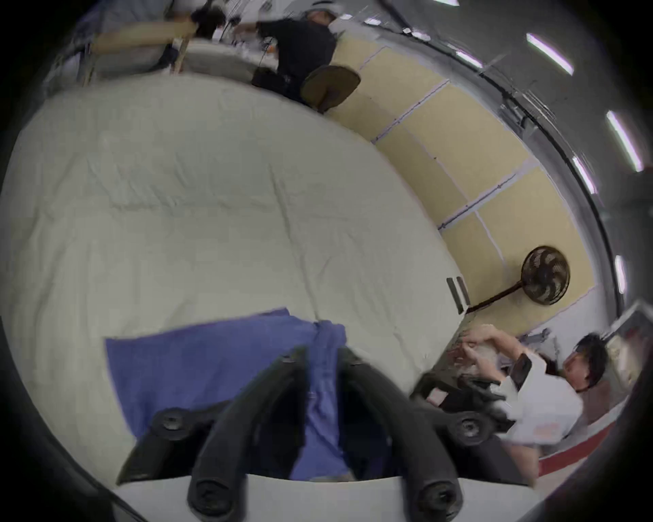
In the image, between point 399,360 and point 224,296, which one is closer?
point 224,296

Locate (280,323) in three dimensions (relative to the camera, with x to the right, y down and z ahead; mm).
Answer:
(-59, 79, 238)

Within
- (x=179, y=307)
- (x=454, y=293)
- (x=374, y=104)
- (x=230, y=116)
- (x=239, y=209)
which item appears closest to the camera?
(x=179, y=307)

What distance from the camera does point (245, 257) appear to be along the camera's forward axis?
0.258m

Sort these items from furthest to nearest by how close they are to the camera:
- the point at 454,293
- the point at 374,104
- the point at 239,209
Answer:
1. the point at 374,104
2. the point at 454,293
3. the point at 239,209

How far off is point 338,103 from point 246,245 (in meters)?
1.459

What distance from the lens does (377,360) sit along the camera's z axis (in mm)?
303

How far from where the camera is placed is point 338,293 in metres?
0.327

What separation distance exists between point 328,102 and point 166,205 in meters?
1.367

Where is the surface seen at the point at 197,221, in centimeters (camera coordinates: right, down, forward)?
(-18.6, -5.8, 23.4)

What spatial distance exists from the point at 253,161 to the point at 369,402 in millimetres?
437

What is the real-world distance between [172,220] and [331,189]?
14.84 inches

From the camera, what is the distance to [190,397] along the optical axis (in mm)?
133

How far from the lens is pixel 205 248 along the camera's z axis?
22.8 cm

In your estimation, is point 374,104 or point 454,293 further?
point 374,104

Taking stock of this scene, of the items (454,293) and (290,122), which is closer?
(290,122)

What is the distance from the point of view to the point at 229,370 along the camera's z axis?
0.571 feet

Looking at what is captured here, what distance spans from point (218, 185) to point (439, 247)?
3.078ft

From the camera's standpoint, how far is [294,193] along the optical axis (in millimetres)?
387

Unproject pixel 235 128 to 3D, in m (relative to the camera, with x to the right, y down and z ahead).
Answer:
(-0.230, -0.335, 0.376)

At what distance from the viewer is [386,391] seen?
62 millimetres

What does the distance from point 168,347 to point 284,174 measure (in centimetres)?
38.6

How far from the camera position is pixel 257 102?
526 millimetres
